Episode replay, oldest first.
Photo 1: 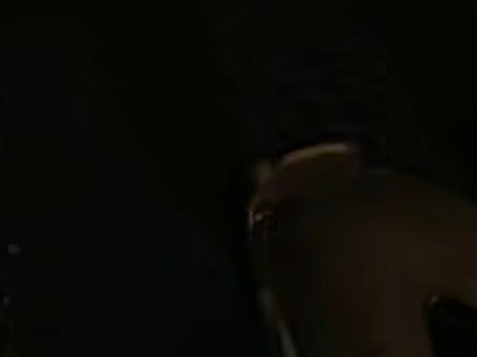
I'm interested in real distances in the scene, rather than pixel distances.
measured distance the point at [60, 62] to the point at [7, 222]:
0.09 m
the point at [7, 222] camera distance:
0.37 m
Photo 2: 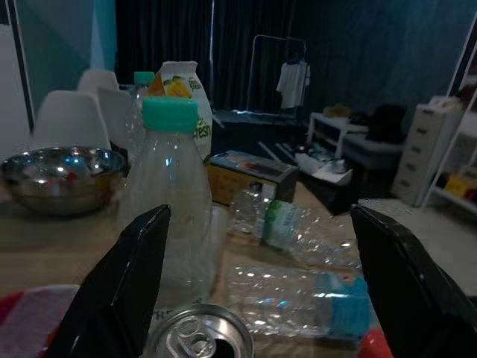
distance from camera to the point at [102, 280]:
0.07 m
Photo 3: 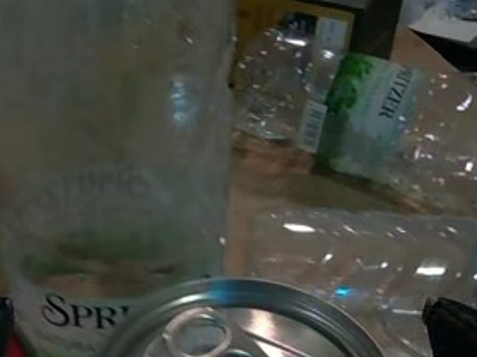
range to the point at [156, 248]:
0.16 m
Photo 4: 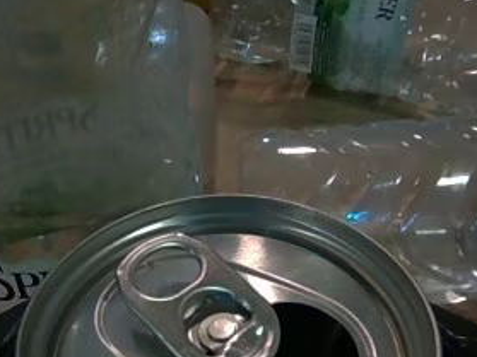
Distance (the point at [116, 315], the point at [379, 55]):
0.24 m
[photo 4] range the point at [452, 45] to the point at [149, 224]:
0.23 m
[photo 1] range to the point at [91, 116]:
0.37 m
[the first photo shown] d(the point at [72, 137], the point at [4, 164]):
0.04 m
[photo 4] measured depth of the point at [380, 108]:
0.30 m
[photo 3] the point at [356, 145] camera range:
0.37 m
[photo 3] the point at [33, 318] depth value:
0.17 m
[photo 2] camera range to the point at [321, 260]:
0.37 m
